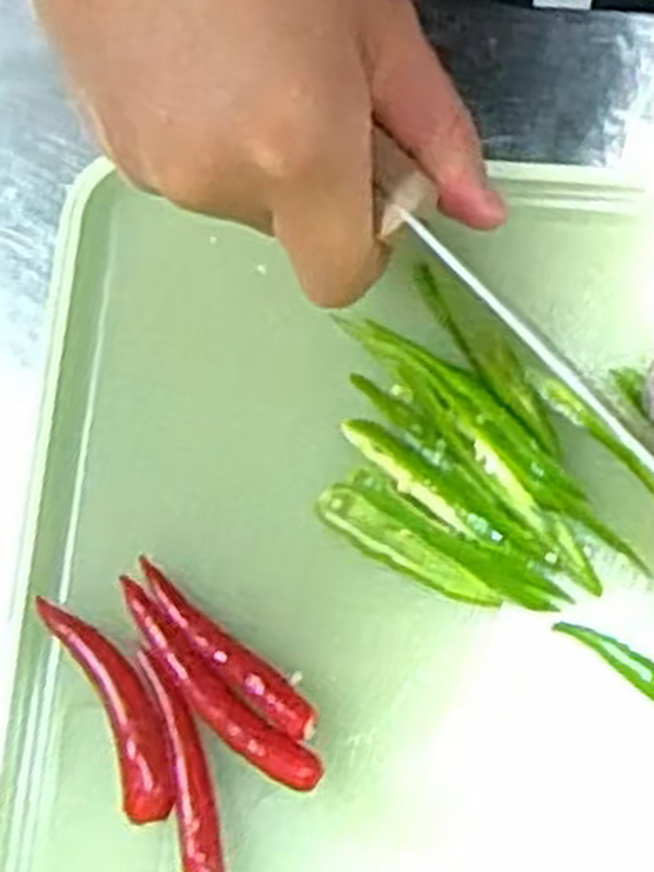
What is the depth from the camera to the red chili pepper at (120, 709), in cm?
33.2
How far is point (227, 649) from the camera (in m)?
0.33
